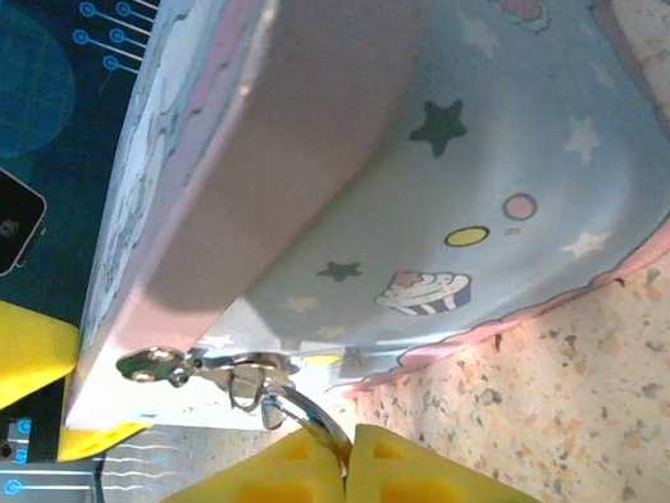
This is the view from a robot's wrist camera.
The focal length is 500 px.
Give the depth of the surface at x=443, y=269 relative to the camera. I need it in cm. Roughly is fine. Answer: 8 cm, roughly.
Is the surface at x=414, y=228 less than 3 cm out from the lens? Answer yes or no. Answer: No
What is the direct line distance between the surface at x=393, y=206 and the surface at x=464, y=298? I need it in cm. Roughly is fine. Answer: They're about 3 cm apart.
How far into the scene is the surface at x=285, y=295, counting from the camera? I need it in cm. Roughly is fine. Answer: It's 8 cm away.
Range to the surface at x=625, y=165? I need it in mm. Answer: 69 mm.
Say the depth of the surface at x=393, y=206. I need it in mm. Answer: 63 mm.
